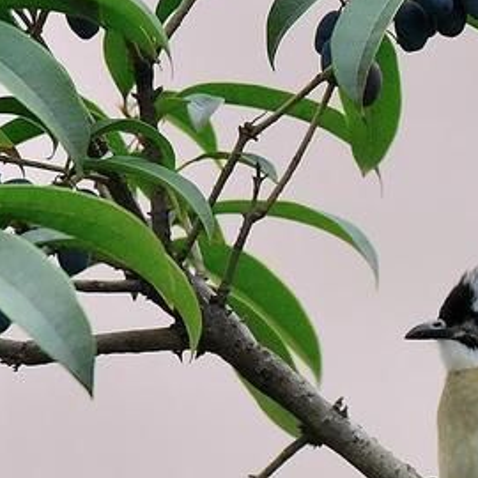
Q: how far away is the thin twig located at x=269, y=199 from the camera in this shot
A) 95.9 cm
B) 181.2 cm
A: A)
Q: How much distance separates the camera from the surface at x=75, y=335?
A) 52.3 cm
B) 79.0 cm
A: B)
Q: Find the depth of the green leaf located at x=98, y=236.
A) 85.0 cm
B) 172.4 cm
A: A)
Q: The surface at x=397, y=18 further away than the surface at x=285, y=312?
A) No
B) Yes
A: A)
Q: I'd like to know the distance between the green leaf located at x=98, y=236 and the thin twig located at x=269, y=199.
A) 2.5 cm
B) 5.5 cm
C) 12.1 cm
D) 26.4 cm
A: C)
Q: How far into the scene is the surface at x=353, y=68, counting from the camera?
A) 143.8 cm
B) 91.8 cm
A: B)
